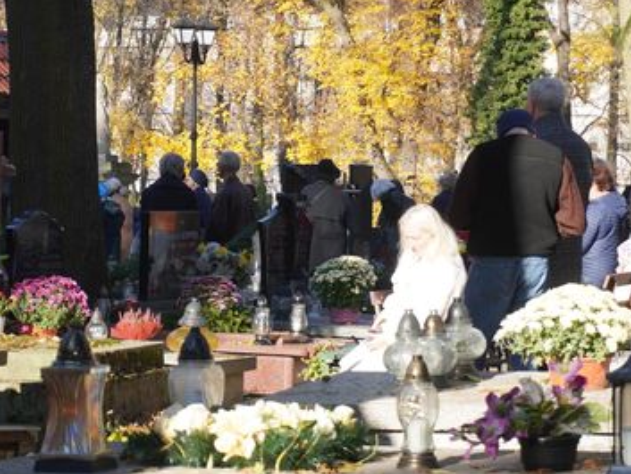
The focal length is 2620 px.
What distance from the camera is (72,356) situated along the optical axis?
9412 mm

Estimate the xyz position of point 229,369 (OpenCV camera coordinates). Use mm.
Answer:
(-552, 852, 16853)

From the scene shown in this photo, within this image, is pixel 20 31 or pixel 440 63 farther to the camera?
pixel 440 63

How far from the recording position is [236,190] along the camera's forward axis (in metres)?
24.5

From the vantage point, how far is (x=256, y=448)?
9.74 m

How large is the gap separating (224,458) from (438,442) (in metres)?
1.38

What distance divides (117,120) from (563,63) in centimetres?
1768

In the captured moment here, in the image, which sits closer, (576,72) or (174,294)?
(174,294)

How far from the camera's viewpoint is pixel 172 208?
2219 cm

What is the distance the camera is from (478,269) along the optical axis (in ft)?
48.6

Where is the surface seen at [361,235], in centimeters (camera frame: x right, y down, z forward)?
(55, -2, 3092)

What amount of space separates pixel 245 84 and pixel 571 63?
6.79m

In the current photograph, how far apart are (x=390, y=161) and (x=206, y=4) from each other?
9587mm

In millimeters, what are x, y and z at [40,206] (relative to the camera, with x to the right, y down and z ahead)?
(-2055, -227, 19534)

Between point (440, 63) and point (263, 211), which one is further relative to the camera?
point (440, 63)

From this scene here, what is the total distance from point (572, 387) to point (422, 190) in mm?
40911

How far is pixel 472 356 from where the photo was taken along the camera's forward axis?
42.2ft

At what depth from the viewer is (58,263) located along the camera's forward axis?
1855 cm

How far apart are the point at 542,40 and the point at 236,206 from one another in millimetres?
18962

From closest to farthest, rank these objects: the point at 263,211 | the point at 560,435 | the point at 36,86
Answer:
the point at 560,435 < the point at 36,86 < the point at 263,211

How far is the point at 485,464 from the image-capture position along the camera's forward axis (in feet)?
32.9

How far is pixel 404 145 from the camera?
52.0 m

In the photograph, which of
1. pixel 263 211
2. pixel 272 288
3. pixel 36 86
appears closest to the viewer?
pixel 36 86
